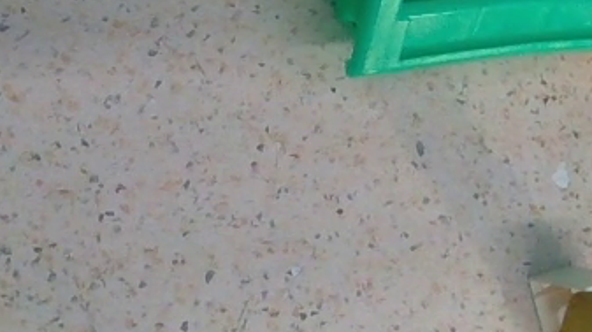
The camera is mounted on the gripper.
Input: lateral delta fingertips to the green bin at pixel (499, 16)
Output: right 3.7in
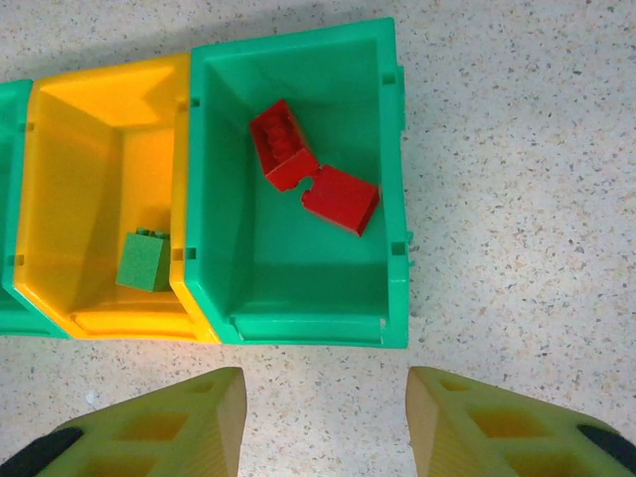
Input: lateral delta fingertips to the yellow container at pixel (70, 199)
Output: left 7.1in
